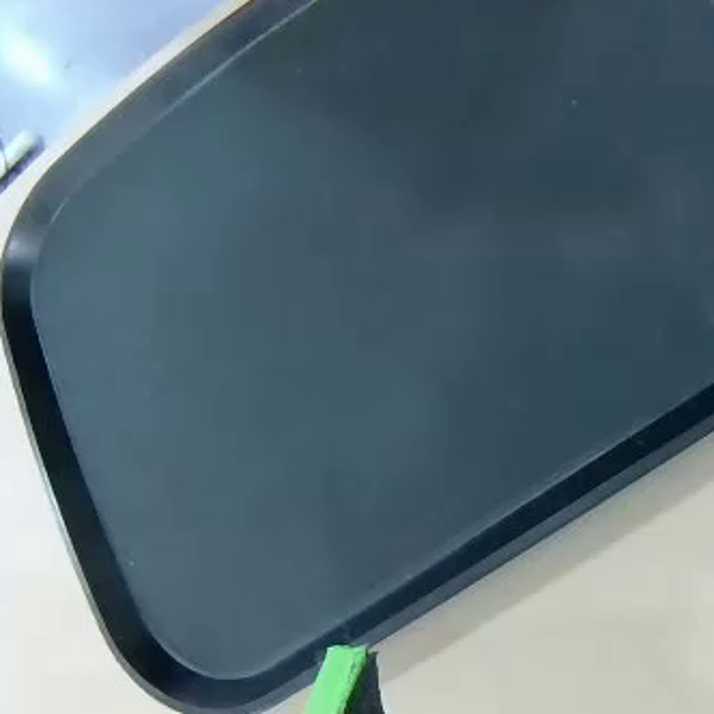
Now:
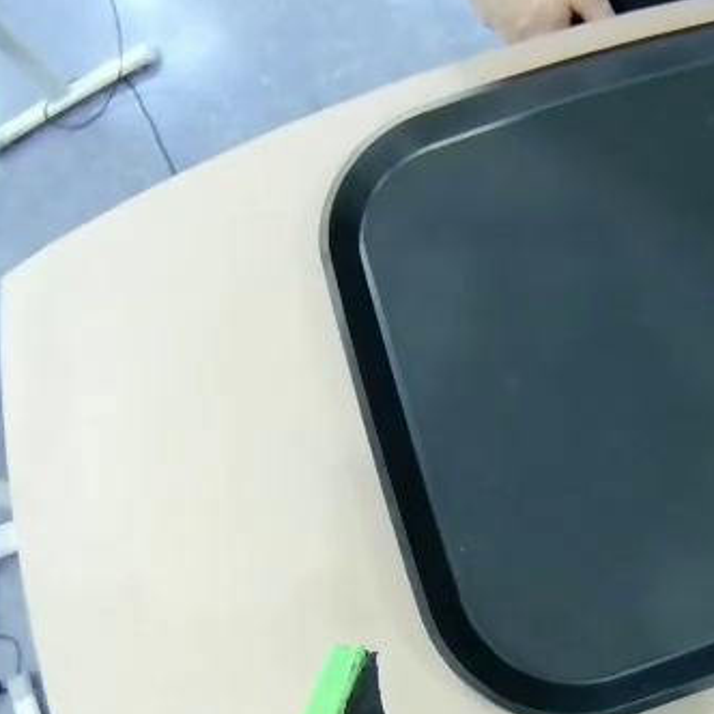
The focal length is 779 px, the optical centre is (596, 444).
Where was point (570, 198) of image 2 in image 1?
[178, 193]
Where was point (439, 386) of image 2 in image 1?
[93, 409]
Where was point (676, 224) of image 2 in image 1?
[267, 183]
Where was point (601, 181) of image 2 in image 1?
[202, 166]
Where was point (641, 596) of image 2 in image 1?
[278, 574]
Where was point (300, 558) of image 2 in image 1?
[31, 595]
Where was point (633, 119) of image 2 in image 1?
[229, 93]
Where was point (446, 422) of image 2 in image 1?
[102, 442]
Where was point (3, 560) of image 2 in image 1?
hidden
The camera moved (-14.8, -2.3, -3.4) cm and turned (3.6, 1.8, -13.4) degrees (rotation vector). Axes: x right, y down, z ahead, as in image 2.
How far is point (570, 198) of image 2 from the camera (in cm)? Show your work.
Match in image 1: (178, 193)
Lens distortion: too large to triangulate
Depth by eye ~ 32.2 cm
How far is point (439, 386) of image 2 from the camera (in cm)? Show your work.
Match in image 1: (93, 409)
Lens distortion: too large to triangulate
Depth by eye ~ 30.6 cm
